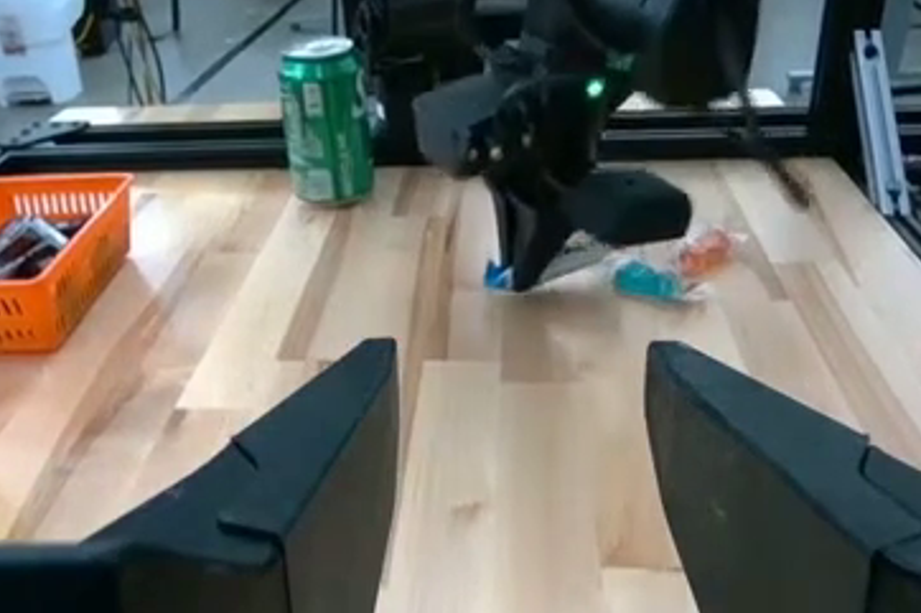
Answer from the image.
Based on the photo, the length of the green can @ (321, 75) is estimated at 12.7 centimeters.
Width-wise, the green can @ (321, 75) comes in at 6.0 centimeters.
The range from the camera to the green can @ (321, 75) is 60.3 centimeters.
